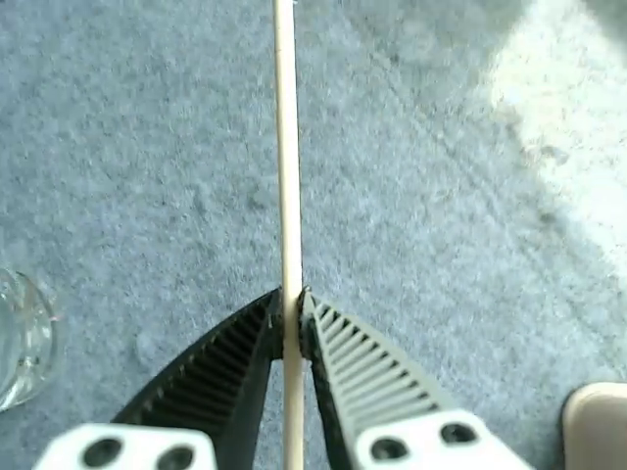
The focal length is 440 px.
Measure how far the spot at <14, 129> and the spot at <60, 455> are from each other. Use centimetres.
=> 22.0 centimetres
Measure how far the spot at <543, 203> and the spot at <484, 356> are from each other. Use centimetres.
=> 7.9 centimetres
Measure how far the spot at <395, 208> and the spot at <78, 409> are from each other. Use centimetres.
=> 17.7 centimetres
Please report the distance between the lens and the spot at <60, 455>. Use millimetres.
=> 70 millimetres
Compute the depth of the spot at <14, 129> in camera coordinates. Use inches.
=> 9.2 inches
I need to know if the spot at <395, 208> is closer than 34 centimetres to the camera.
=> yes
